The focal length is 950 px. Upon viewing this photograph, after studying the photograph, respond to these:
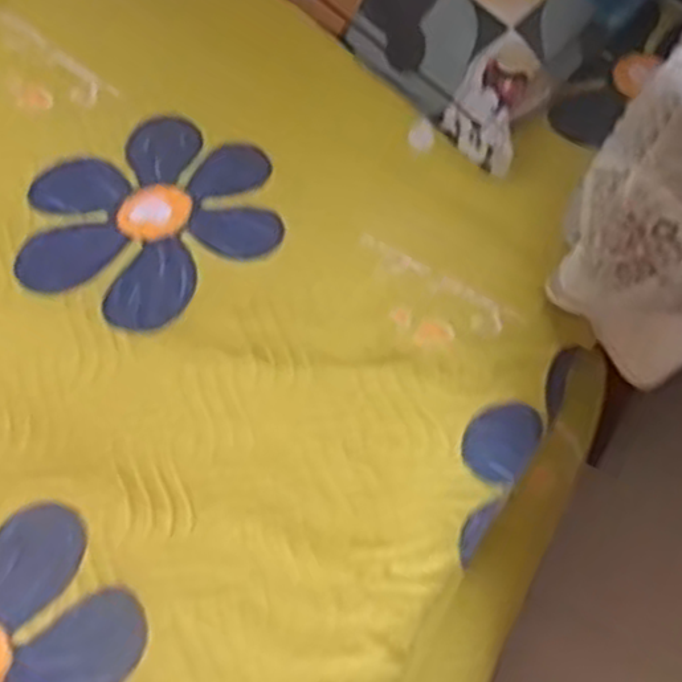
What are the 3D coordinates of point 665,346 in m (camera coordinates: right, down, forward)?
(0.359, 0.004, 1.051)

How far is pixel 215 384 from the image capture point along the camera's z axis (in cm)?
100.8

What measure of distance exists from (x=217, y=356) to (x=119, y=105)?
37.3 centimetres

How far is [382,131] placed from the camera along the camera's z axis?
3.743 ft

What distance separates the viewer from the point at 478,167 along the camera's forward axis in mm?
1114

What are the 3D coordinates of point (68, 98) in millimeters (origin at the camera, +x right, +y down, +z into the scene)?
(-342, -303, 1163)

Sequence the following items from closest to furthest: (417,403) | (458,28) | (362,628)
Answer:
(362,628) < (417,403) < (458,28)

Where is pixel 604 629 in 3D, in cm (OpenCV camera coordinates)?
(51.9, 56.0, 194.1)

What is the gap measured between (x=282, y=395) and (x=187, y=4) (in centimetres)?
57.4

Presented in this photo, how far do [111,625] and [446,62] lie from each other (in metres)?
0.717

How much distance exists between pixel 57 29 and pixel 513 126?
60.3 cm

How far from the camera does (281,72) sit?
3.885 feet

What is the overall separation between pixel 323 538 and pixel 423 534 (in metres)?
0.094

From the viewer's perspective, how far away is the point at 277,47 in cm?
120.2

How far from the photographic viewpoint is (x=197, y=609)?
89.5cm

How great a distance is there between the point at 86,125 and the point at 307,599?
0.623 metres

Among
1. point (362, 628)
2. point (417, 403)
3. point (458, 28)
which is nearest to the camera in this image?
point (362, 628)

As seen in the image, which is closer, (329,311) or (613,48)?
(329,311)

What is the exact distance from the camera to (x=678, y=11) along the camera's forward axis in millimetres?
1159

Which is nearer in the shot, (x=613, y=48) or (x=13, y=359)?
(x=13, y=359)

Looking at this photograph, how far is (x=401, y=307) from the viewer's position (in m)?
1.034

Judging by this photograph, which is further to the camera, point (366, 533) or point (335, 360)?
point (335, 360)

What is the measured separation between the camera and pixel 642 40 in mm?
1189
